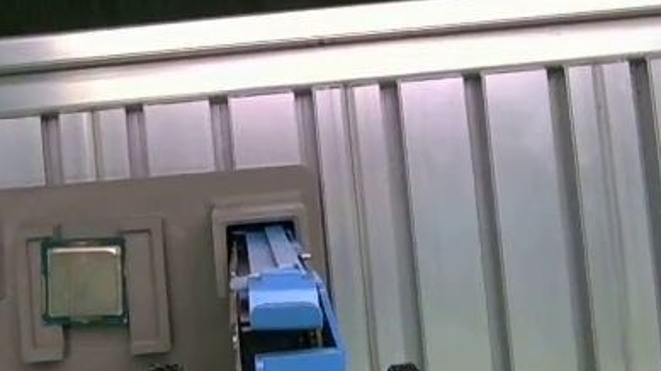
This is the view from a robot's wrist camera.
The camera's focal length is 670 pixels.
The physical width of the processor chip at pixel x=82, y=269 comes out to 3.4 cm.
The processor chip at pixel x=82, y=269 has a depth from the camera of 28.9 cm.
